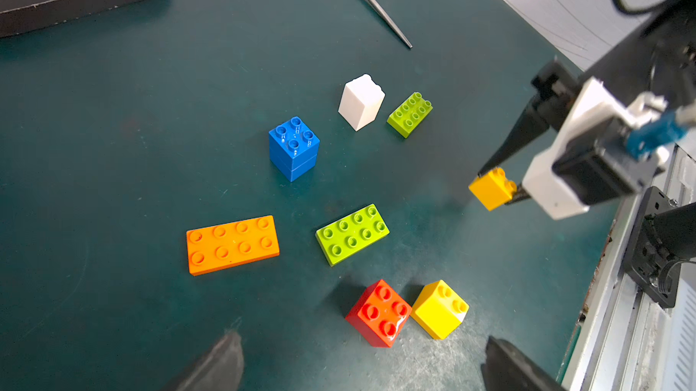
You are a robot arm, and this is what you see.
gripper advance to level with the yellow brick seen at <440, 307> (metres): 0.089
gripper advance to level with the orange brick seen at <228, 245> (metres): 0.104
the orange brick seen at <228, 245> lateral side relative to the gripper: left
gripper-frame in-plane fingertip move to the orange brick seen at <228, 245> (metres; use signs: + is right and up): -0.106, -0.025
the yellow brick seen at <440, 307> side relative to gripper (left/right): right
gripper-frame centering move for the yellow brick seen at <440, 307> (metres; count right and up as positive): 0.061, -0.071
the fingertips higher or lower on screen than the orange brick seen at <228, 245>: lower
